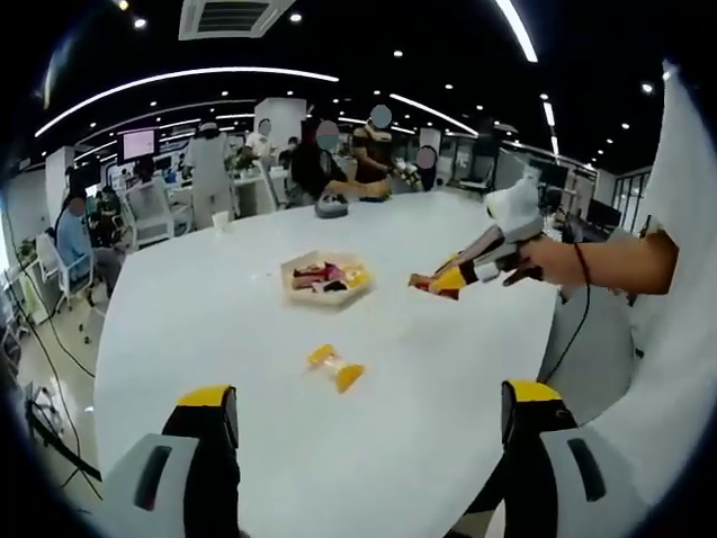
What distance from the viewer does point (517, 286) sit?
0.57 metres

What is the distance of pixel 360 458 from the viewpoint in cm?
20.9

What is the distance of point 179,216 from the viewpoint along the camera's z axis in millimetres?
1671

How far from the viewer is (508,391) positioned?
8.1 centimetres

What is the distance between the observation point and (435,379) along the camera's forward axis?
12.40 inches

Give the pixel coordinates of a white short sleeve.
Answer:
(687,168)

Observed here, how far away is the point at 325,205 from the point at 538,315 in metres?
0.89

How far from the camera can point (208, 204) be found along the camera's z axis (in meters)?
1.96

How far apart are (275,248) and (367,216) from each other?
0.49 meters

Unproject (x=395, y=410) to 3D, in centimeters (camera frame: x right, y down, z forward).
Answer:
(4.8, 18.5, 27.1)

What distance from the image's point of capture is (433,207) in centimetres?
136.4

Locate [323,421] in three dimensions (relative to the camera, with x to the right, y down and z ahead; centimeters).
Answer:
(-4.5, 19.0, 25.3)

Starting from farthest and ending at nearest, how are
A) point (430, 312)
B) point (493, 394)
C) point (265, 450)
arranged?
point (430, 312) → point (493, 394) → point (265, 450)

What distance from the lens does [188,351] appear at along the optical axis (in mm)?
321

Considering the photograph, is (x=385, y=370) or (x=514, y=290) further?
(x=514, y=290)

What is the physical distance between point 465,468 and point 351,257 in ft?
1.70

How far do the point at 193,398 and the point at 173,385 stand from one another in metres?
0.30

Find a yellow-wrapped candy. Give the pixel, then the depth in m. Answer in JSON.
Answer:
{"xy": [335, 367], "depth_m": 0.314}

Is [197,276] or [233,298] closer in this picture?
[233,298]
